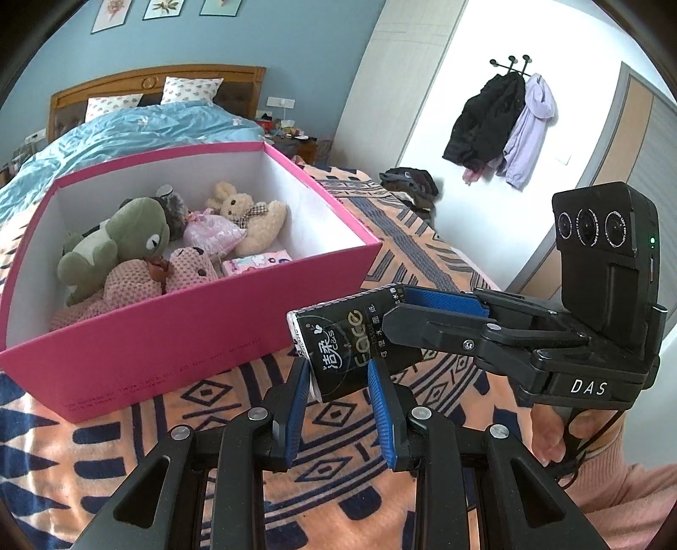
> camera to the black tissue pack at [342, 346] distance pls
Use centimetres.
12.1
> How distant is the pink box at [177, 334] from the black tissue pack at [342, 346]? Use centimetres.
9.5
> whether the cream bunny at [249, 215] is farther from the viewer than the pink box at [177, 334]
Yes.
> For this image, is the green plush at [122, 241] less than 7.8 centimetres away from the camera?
No.
